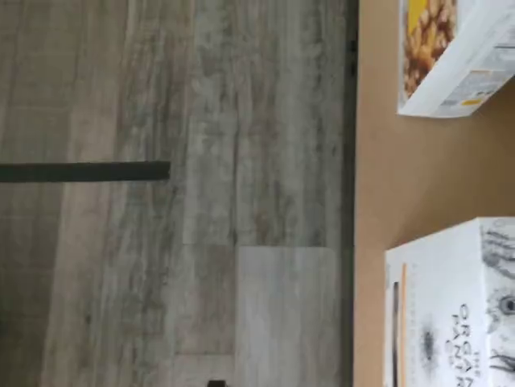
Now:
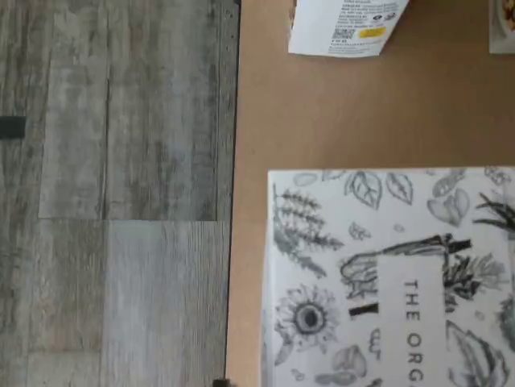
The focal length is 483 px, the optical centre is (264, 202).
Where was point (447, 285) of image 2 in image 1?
out of view
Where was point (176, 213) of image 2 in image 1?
[292, 240]
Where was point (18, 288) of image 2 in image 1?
[166, 301]
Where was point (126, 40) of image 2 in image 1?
[249, 100]
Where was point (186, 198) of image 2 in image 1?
[300, 228]
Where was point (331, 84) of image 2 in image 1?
[433, 139]
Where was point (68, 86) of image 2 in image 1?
[204, 137]
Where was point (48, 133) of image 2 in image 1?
[188, 175]
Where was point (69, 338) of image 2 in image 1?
[208, 342]
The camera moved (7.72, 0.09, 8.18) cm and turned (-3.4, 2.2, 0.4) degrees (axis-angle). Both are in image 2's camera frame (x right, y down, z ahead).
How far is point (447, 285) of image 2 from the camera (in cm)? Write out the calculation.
Match in image 1: out of view, so can't triangulate
Estimated depth ≈ 11.0 cm
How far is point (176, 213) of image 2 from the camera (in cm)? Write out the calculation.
Match in image 1: (292, 240)
Lens distortion: small
Without the rotation = (292, 240) rotated by (3.4, -2.2, -0.4) degrees = (274, 211)
Shift in x = 274 - 176 = 98 px
Pixels from centre = 274 - 264 = 10 px
Depth = (focal length × move right - pixels from centre × move ahead) / shift = (483 × 7.72 - 10 × 8.18) / 98 = (3728.76 - 81.8) / 98 = 3646.96 / 98 = 37.2 cm
